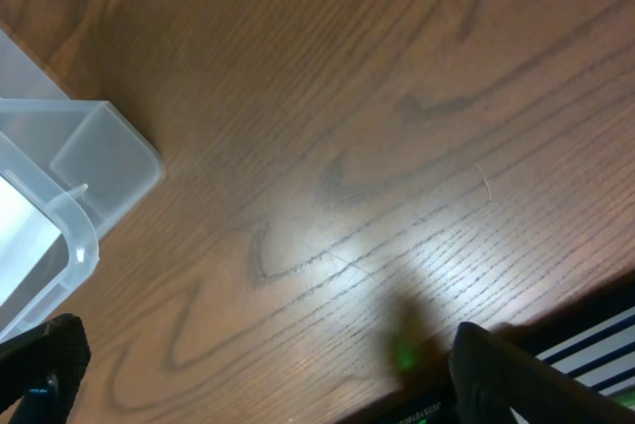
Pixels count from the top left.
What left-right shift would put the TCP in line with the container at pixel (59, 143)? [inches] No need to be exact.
6 in left, roughly.
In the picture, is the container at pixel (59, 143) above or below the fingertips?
In the picture, the container at pixel (59, 143) is above the fingertips.
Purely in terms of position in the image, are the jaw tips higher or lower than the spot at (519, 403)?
In the image, the jaw tips appear higher than the spot at (519, 403).
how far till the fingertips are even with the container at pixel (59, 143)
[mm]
Roughly 218 mm ahead of the tips.
